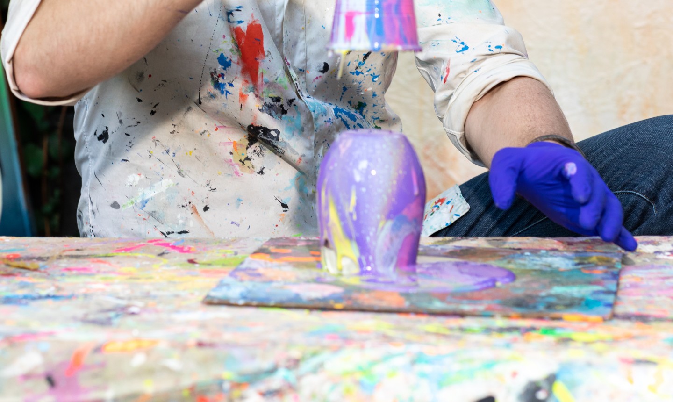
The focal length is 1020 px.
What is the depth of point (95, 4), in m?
1.154
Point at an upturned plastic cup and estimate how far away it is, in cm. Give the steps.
Position in the image: (371, 204)
Opposite edges: (368, 275), (372, 130)
Size in pixels = √((372 - 368)² + (275 - 130)²) = 145 px
Physical size ≈ 13.6 cm
Distance = focal length × physical size / size in pixels = 1020 × 13.6 / 145 = 95.7 cm
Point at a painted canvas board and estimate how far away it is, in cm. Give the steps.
Position in the image: (433, 282)
Opposite edges: (221, 282), (615, 285)
Size in pixels = √((615 - 221)² + (285 - 282)²) = 394 px
Physical size ≈ 35.2 cm
Distance = focal length × physical size / size in pixels = 1020 × 35.2 / 394 = 91.1 cm
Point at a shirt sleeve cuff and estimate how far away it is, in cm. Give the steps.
Position in the image: (480, 89)
Opposite edges: (447, 134), (519, 56)
Size in pixels = √((519 - 447)² + (134 - 56)²) = 106 px
Physical size ≈ 13.6 cm
Distance = focal length × physical size / size in pixels = 1020 × 13.6 / 106 = 130.9 cm
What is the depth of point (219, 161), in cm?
132.6
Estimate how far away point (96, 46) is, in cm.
115.7
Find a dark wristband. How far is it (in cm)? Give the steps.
Position in the image: (560, 140)
Opposite edges: (533, 138), (585, 155)
Size in pixels = √((585 - 533)² + (155 - 138)²) = 55 px
Physical size ≈ 6.1 cm
Distance = focal length × physical size / size in pixels = 1020 × 6.1 / 55 = 113.1 cm
